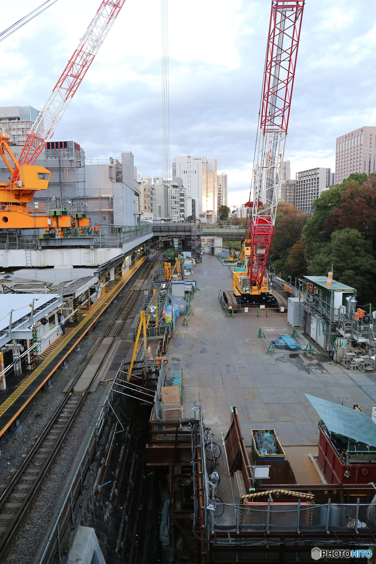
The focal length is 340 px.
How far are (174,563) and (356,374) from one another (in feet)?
28.2

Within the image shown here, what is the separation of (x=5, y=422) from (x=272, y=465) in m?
7.41

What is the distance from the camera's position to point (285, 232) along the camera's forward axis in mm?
51750

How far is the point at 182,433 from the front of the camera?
945cm

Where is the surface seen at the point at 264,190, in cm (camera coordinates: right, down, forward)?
(515, -613, 2292)

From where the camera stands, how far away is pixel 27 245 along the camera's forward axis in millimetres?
21375

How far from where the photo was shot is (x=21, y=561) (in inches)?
258

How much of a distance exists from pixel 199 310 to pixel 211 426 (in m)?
12.1

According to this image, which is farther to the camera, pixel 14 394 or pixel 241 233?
pixel 241 233

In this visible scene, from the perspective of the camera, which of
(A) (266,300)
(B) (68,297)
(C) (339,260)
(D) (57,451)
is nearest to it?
(D) (57,451)

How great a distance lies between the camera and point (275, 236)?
53.3 meters

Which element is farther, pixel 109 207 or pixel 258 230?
pixel 109 207

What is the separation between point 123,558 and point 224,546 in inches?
148

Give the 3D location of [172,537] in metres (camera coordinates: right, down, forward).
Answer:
(-0.44, 7.05, 9.44)

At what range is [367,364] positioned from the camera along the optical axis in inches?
512

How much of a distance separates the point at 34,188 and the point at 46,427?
15996mm

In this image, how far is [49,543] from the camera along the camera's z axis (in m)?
5.83

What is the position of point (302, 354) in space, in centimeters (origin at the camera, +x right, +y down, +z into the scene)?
(488, 308, 1460)

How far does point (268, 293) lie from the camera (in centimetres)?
2295

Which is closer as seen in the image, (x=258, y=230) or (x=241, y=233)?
(x=258, y=230)

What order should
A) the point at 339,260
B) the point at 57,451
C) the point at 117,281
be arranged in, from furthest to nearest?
1. the point at 117,281
2. the point at 339,260
3. the point at 57,451

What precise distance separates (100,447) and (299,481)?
5.27 metres

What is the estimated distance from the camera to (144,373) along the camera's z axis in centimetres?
1270
